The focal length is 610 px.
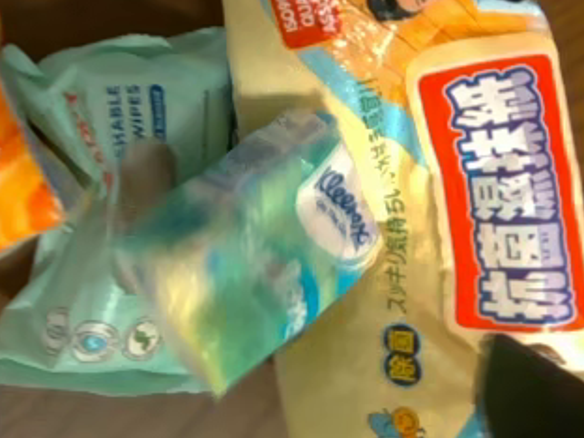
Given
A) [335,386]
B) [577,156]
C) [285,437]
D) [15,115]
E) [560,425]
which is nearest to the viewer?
[560,425]

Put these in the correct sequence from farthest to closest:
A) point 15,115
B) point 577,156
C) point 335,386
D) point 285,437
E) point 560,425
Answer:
point 577,156
point 285,437
point 335,386
point 15,115
point 560,425

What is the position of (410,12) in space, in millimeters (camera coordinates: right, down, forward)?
(35, -62, 183)

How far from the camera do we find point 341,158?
0.196m

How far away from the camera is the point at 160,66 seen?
0.189 meters

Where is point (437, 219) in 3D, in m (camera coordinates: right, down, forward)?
(0.046, 0.000, 0.202)

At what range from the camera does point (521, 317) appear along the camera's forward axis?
0.200 m

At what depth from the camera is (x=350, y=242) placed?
0.659ft

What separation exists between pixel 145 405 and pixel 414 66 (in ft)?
0.497

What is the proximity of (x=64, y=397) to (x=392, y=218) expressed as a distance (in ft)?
0.430

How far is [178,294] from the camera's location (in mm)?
169

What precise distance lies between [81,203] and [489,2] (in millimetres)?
139

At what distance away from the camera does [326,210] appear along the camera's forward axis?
0.196 metres

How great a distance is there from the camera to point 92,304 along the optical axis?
17.9 cm

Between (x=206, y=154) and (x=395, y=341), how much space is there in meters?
0.085

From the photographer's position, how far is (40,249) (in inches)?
7.19

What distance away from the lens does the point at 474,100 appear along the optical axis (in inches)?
7.54

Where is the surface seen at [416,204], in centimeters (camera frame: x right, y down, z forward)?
(4.0, -0.5, 20.3)

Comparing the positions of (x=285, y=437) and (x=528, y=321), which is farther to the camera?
(x=285, y=437)

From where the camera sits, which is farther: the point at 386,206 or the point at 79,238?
the point at 386,206

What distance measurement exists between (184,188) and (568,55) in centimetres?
18.8

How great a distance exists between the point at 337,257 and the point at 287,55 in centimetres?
6.6
